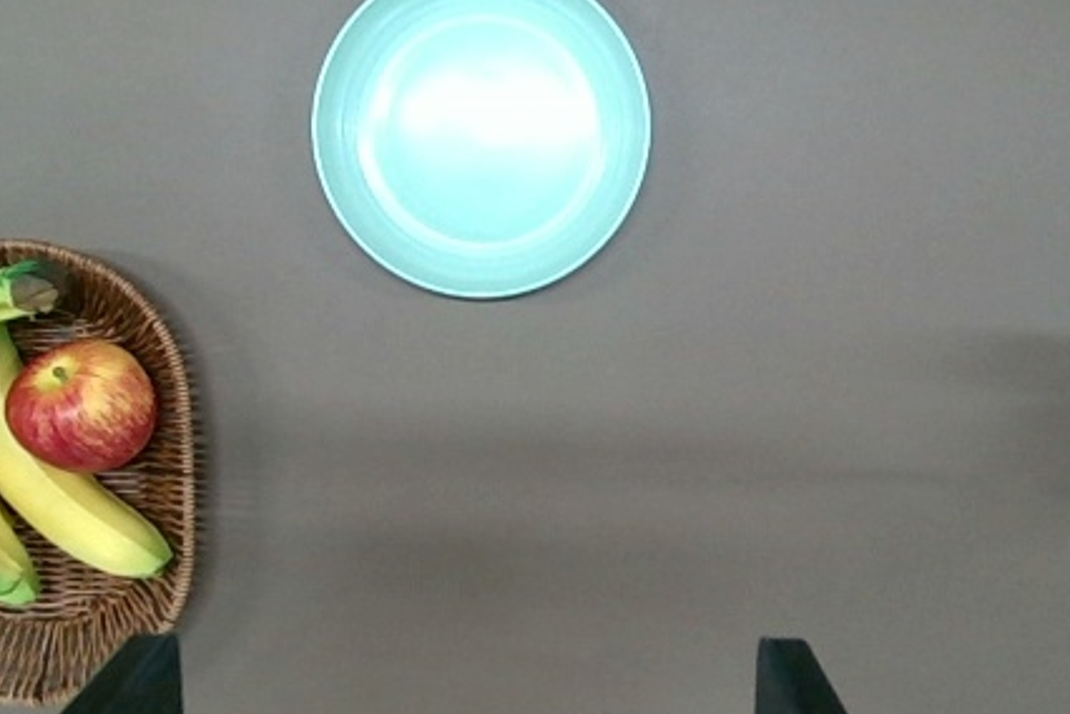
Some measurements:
A slot cut to match the width of the mint-green plate @ (x=483, y=129) is used for the red apple @ (x=81, y=403). Is the slot too wide or too narrow for it?
a. too narrow
b. too wide
b. too wide
If you moved each item into the custom-cut foam slot meant for the other, which would drop in easily, the mint-green plate @ (x=483, y=129) or the red apple @ (x=81, y=403)?
a. the red apple
b. the mint-green plate
a. the red apple
